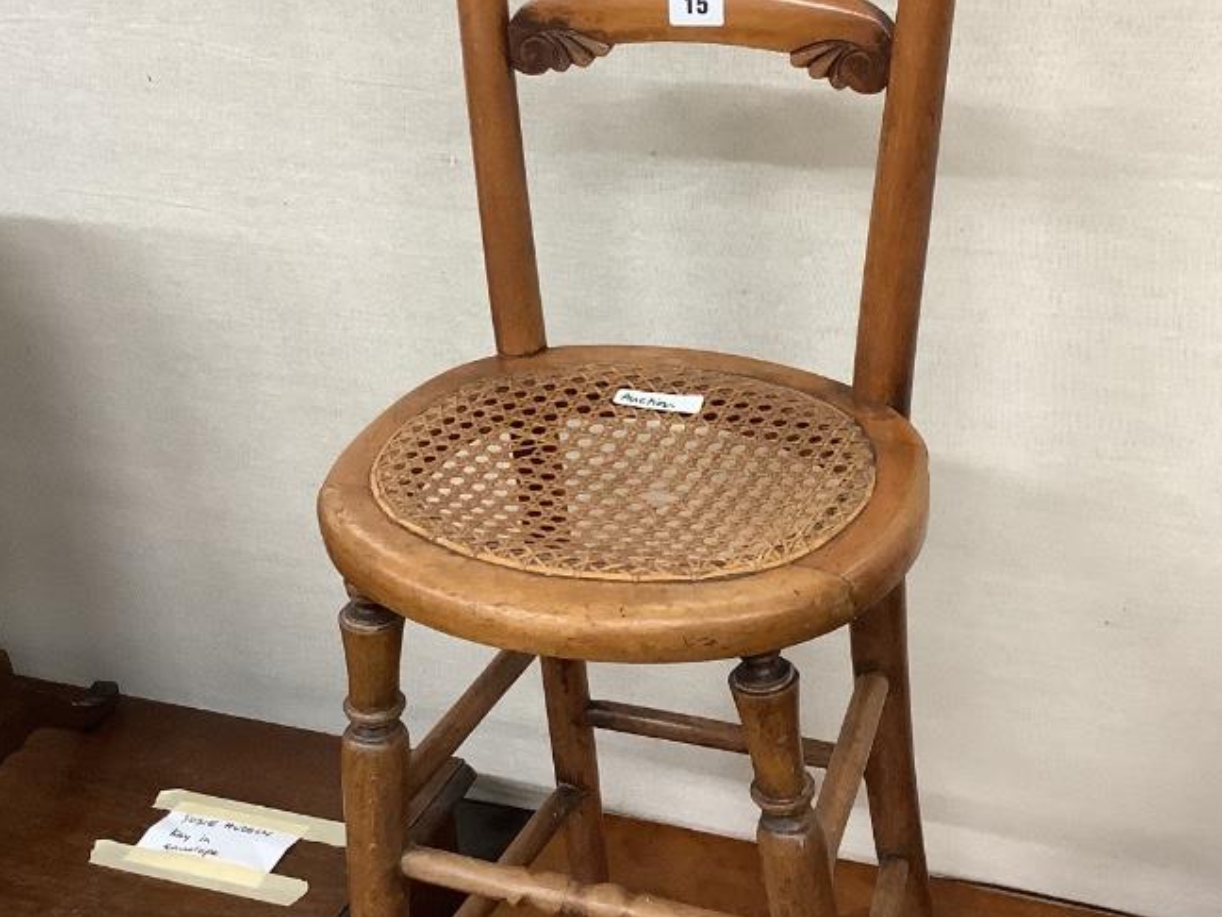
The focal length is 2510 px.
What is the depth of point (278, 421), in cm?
168.5
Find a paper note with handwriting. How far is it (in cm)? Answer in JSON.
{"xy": [219, 842], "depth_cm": 157.8}
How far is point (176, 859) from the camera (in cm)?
155.8
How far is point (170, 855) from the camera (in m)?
1.56
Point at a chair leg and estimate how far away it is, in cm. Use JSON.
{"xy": [381, 893], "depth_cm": 127.6}
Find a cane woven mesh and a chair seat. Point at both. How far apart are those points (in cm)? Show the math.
Cane woven mesh: at (627, 472), depth ~ 125.3 cm
Chair seat: at (628, 502), depth ~ 122.6 cm
Offset in the image plane ~ 1.4 cm
Depth offset = 125.3 - 122.6 = 2.7 cm
Straight-line distance = sqrt(offset in the image plane**2 + depth offset**2) = sqrt(1.4**2 + 2.7**2) = 3.0 cm
